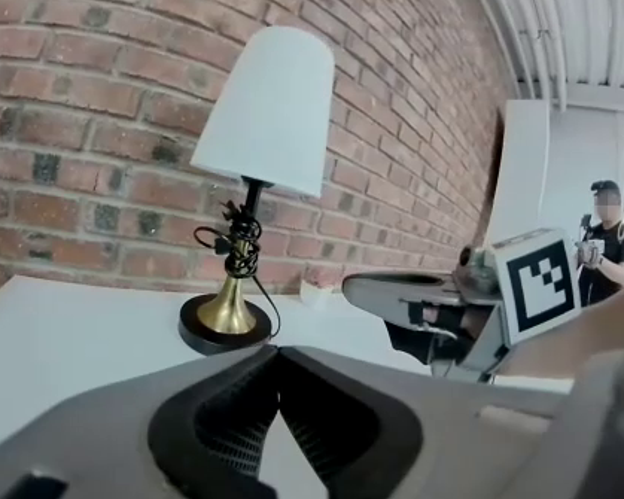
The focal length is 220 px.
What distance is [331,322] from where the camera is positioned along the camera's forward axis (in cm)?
42.7

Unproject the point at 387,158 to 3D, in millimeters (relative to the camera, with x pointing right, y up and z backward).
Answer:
(202, 234, -557)

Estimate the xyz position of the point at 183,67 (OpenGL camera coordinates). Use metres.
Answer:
(-0.181, 0.271, -0.240)

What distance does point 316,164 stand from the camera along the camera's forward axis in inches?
8.86

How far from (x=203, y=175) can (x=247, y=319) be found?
0.230m

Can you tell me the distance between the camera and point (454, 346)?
17.2cm

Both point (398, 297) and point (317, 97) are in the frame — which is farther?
point (317, 97)

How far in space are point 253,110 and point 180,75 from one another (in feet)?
0.644

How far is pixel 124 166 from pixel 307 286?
1.272 ft

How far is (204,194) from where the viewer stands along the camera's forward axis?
32.5 centimetres

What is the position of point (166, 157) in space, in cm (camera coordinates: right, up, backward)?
(-21.2, 13.7, -27.2)

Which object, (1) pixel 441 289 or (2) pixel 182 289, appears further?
(2) pixel 182 289

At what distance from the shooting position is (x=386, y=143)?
53.8cm

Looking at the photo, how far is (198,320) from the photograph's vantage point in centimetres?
25.8

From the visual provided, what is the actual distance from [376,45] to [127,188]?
0.621 m

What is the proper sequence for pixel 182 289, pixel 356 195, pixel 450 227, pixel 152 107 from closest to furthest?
pixel 152 107, pixel 182 289, pixel 356 195, pixel 450 227

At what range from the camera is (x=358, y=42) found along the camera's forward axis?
1.310ft

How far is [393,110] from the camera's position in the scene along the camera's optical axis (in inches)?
20.63

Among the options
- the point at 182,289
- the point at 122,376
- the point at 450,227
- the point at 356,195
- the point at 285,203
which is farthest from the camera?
the point at 450,227

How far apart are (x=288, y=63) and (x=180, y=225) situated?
274 mm

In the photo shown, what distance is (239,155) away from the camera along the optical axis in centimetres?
18.4

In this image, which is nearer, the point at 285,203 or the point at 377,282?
the point at 377,282
